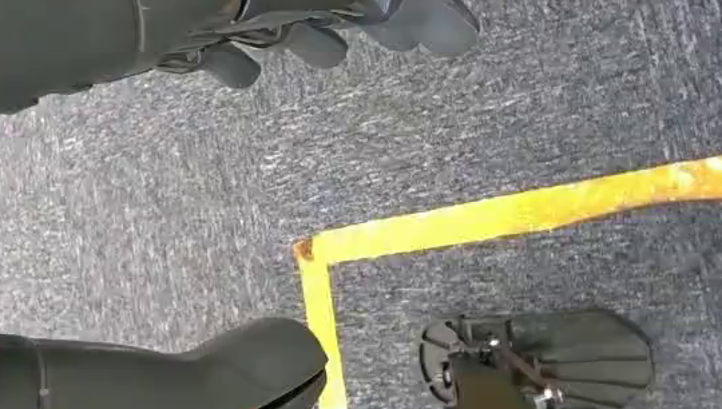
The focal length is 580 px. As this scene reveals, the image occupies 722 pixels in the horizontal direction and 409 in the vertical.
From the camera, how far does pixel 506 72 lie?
23.51 inches

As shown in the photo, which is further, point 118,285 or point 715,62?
point 118,285

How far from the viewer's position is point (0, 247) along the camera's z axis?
3.112 ft

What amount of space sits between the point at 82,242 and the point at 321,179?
42.9 cm

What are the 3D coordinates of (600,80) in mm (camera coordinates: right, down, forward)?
(228, -119, 557)

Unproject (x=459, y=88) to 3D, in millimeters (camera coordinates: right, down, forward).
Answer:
(104, -124, 618)

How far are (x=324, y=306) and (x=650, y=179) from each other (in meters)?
0.37

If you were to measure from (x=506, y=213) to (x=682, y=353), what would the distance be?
0.638 feet

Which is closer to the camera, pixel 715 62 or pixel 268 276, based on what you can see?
pixel 715 62

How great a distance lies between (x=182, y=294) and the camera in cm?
77.1

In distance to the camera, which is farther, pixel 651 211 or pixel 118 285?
pixel 118 285

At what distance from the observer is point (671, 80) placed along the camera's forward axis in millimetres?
531

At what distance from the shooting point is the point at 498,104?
0.60m

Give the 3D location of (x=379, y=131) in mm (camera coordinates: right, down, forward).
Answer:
(19, -83, 655)

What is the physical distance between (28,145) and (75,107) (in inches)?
5.09

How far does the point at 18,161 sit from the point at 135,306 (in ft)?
1.20

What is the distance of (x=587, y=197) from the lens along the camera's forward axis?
0.56m

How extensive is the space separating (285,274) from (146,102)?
33.5 centimetres

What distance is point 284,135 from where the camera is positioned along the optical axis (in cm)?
70.7

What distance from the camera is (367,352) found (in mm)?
657

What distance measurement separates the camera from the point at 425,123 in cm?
63.3
